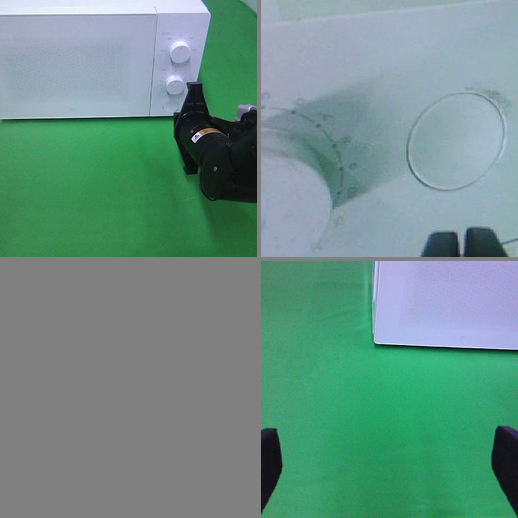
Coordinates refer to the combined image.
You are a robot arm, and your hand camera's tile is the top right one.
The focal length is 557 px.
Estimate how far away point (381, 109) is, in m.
0.168
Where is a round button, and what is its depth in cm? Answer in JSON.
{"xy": [458, 139], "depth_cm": 18.3}
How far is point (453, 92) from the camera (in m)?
0.176
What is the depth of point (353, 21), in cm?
15.7
